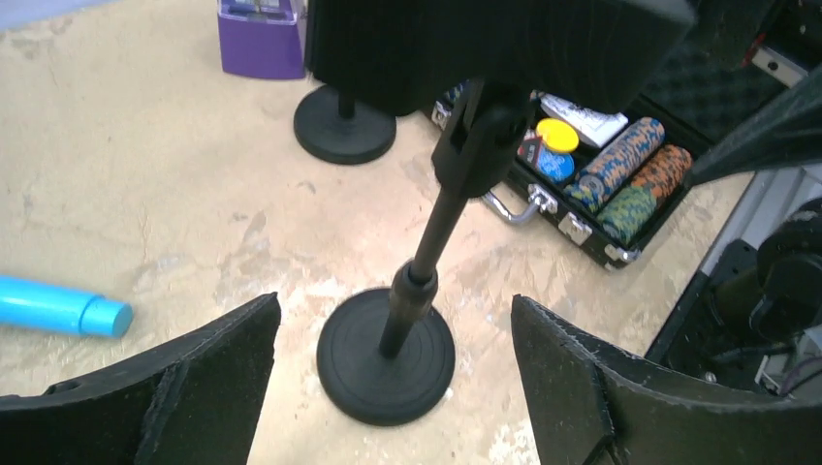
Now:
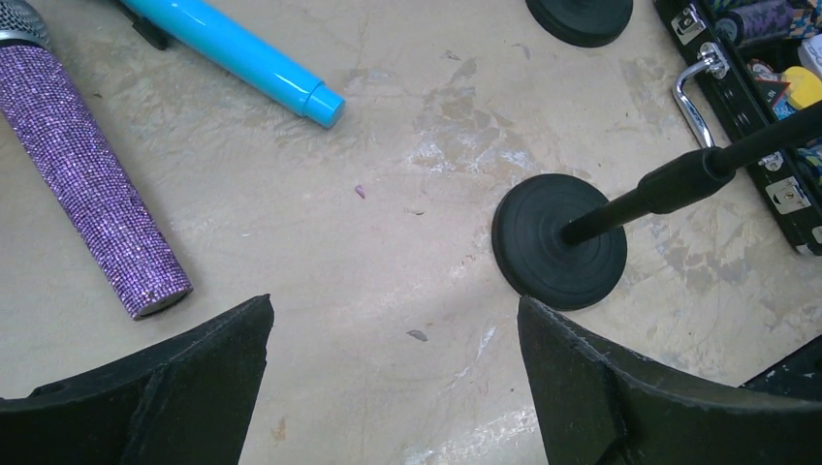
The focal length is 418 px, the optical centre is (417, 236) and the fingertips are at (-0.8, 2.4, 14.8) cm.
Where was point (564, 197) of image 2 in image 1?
[375, 311]
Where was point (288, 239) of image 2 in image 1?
out of view
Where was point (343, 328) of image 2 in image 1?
out of view
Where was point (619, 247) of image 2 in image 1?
[442, 337]
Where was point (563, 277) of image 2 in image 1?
[395, 391]
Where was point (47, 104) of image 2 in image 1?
out of view
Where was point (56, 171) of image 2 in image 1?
out of view
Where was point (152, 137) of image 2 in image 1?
out of view
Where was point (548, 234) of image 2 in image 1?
[367, 356]
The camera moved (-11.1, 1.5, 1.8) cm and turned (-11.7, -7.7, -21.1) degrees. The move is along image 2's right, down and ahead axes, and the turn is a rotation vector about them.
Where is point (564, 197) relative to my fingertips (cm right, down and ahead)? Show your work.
In image 1: (375, 311)
Lens distortion: small
With the camera's turn undone = (375, 311) rotated by (11.7, 7.7, 21.1) degrees = (422, 217)
Disparity in x = 422 - 564 = -142 px
Pixels from centre = 422 - 417 = 5 px
Depth = (focal length * move right - pixels from centre * move ahead) / disparity = (418 * (-11.1) - 5 * 1.8) / (-142) = (-4639.8 - 9) / (-142) = -4648.8 / (-142) = 32.7 cm
Right of the camera = (x - centre x) * depth / focal length = (564 - 417) * 32.7 / 418 = 11.5 cm
Down from the camera = (y - centre y) * depth / focal length = (197 - 236) * 32.7 / 418 = -3.1 cm
From the fingertips = (right, down, depth) - fingertips = (11.5, -3.1, 32.7) - (-0.8, 2.4, 14.8) = (12.3, -5.5, 17.9) cm
Between the fingers? no
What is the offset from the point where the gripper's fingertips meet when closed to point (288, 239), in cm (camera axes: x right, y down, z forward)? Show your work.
In image 1: out of view, so can't triangulate
Estimated depth: about 29.3 cm
Right of the camera = (x - centre x) * depth / focal length = (288 - 417) * 29.3 / 418 = -9.0 cm
Down from the camera = (y - centre y) * depth / focal length = (239 - 236) * 29.3 / 418 = 0.2 cm
From the fingertips = (right, down, depth) - fingertips = (-9.0, 0.2, 29.3) - (-0.8, 2.4, 14.8) = (-8.2, -2.2, 14.5) cm
Between the fingers? no
